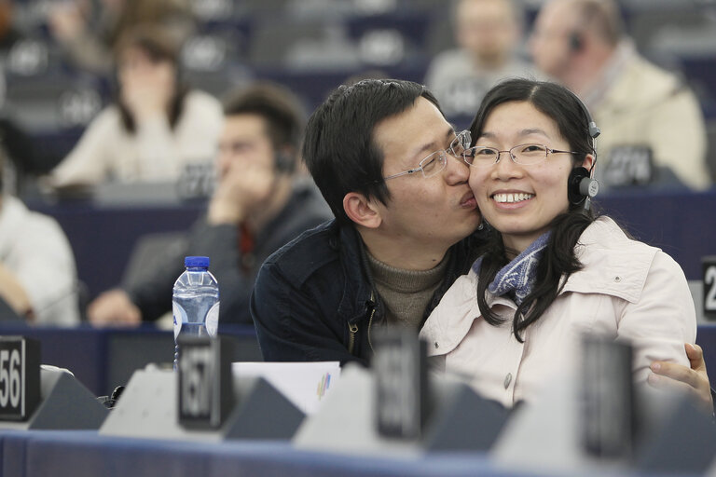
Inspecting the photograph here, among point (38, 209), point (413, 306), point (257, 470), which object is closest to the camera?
point (257, 470)

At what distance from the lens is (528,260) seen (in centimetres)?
422

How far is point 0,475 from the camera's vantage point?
3.45m

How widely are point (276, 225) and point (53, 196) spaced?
2679 millimetres

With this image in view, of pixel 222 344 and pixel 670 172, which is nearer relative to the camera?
pixel 222 344

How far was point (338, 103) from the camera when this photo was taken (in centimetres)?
479

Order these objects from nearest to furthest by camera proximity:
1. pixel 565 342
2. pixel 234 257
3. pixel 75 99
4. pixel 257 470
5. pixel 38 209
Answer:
pixel 257 470
pixel 565 342
pixel 234 257
pixel 38 209
pixel 75 99

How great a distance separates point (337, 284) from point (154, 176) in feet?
19.2

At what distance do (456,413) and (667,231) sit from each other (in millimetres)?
4581

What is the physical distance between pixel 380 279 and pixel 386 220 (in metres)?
0.12

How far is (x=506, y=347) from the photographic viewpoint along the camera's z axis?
167 inches

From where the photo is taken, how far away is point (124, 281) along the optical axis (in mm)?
9556

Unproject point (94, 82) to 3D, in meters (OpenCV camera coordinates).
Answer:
(-1.56, -0.92, 14.04)

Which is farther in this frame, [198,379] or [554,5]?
[554,5]

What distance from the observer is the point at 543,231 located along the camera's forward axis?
4418 mm

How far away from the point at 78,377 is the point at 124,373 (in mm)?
134

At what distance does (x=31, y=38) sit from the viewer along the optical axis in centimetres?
1539

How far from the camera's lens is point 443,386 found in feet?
8.87

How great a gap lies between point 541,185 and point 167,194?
552 centimetres

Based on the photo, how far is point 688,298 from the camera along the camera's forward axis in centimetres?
401

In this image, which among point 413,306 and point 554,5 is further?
point 554,5

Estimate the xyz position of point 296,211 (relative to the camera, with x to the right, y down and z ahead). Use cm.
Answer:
(-19, -8, 744)

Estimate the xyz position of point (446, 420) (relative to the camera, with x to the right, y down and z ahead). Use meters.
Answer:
(0.10, 0.20, 2.61)
